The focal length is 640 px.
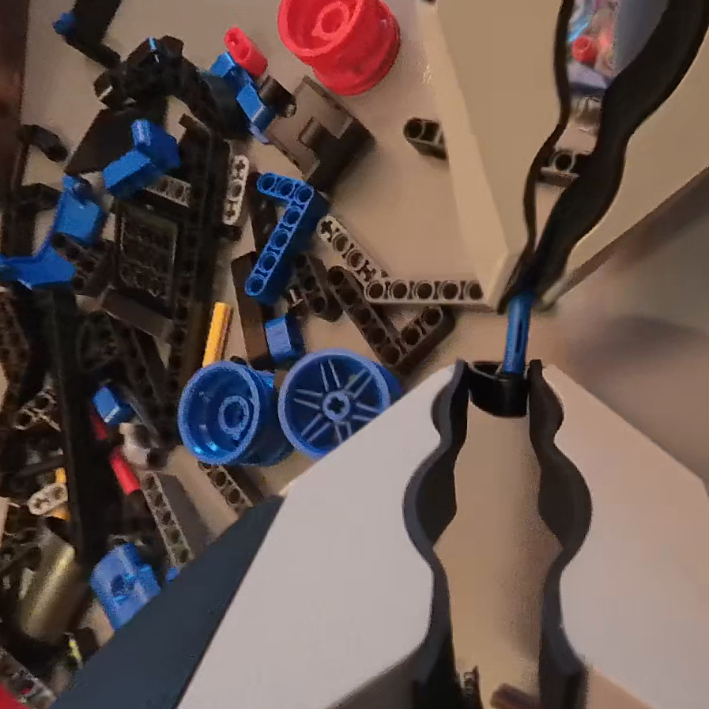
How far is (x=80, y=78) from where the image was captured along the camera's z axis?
0.302 metres

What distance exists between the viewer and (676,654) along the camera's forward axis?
6.0 cm

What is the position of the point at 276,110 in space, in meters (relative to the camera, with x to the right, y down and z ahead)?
(-0.020, -0.077, 0.232)

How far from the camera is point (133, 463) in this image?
234 millimetres

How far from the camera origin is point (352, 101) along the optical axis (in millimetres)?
222

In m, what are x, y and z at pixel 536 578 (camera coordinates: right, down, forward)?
(0.048, 0.059, 0.154)

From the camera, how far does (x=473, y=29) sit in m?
0.098

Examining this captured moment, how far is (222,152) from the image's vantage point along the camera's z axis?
0.237 m

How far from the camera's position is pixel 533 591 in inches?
6.05

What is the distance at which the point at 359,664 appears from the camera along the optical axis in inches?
2.66

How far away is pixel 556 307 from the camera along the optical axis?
16.7 centimetres
